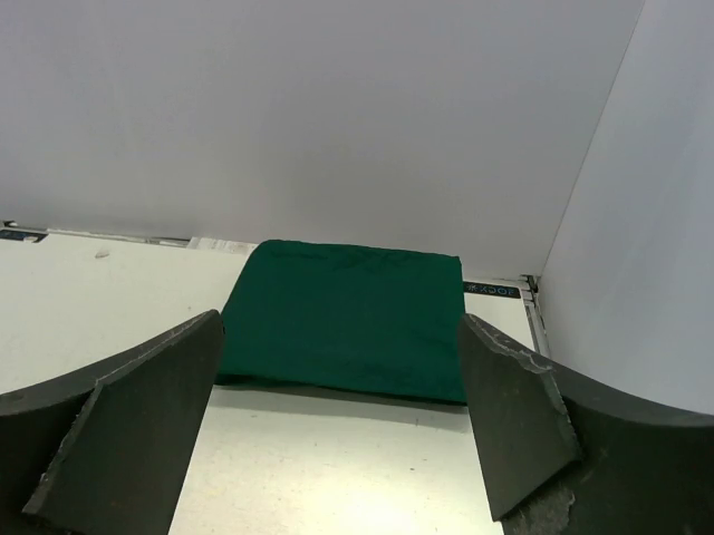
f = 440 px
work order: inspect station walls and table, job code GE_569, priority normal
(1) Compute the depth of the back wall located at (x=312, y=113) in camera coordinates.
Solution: 29.4 inches or so.
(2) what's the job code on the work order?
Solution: GE_569
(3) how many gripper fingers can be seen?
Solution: two
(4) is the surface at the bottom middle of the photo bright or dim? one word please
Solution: bright
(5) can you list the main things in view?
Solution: folded green fabric item, two dark gripper fingers, white surface, pale walls
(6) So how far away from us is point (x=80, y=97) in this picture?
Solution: Roughly 30.6 inches.
